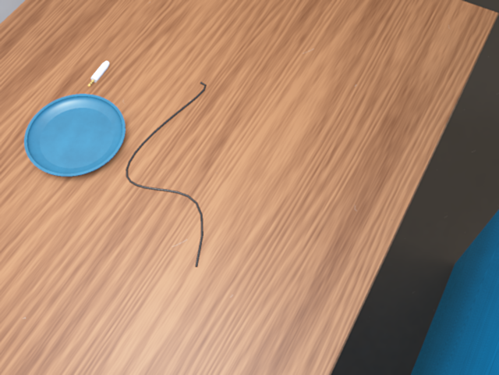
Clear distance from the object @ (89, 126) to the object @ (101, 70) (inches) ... 0.8
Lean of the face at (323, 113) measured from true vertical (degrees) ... 90
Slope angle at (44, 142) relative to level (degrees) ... 0
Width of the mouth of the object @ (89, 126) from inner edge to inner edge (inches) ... 5.3
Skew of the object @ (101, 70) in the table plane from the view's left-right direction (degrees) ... 64
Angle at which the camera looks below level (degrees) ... 60
